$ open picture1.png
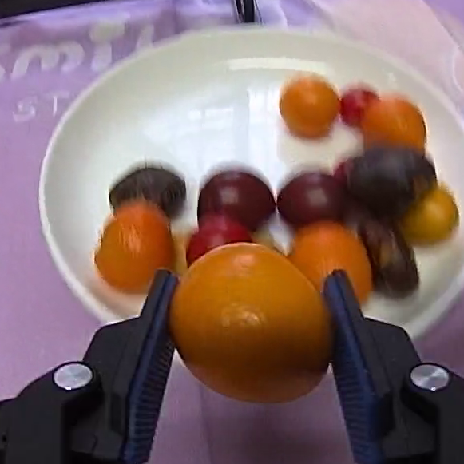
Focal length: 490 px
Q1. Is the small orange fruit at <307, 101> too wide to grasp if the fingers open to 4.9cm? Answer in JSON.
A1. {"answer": false}

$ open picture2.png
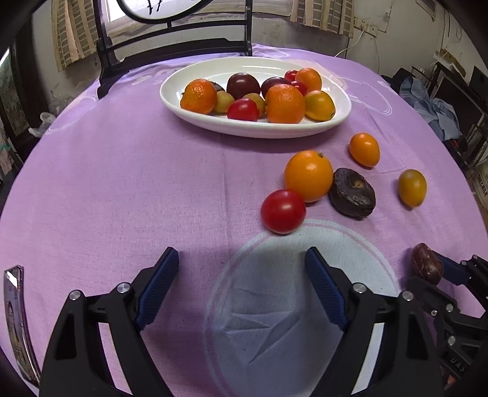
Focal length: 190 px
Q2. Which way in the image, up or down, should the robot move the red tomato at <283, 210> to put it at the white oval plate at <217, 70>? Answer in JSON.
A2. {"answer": "up"}

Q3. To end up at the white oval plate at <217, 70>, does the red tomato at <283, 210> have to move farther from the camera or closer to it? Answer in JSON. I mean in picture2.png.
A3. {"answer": "farther"}

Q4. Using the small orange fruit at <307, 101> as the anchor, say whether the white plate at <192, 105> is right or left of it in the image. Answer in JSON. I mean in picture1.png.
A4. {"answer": "left"}

